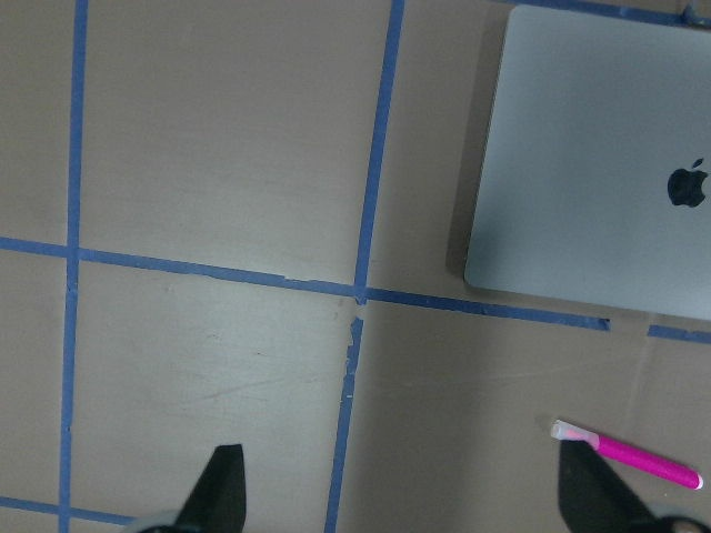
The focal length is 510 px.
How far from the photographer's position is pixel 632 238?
41.2cm

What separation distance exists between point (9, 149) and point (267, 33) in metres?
0.227

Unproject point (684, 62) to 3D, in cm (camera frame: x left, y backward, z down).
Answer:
(-24.5, -38.7, -15.4)

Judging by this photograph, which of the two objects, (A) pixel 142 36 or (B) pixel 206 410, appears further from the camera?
(B) pixel 206 410

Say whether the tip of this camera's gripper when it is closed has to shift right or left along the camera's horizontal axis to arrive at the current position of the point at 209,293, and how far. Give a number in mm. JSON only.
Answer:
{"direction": "left", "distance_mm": 138}

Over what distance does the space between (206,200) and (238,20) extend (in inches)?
5.48

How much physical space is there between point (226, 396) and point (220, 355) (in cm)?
3.8

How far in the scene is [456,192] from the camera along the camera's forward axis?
1.347ft

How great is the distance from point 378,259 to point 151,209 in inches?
7.43

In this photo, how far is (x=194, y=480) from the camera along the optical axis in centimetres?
46.4

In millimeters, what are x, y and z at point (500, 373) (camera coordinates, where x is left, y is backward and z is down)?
(-120, -440, 93)

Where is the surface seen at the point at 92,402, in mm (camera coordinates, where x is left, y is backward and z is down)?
(235, -451, 121)

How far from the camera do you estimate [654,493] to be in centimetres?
46.5

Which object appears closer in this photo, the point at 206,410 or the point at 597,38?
the point at 597,38

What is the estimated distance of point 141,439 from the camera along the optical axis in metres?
0.457

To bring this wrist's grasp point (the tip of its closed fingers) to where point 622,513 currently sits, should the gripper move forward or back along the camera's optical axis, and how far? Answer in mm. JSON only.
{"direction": "back", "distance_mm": 50}

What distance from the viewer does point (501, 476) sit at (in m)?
0.459

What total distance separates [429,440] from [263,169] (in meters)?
0.272

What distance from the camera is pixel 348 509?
467mm

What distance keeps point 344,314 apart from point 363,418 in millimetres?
95

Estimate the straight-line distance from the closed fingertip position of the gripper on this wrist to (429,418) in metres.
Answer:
0.302

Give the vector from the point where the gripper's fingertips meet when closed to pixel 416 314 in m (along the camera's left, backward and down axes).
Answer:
(-0.035, -0.270, -0.017)

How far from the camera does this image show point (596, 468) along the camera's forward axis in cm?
12.7

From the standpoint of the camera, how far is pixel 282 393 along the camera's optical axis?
0.446 m
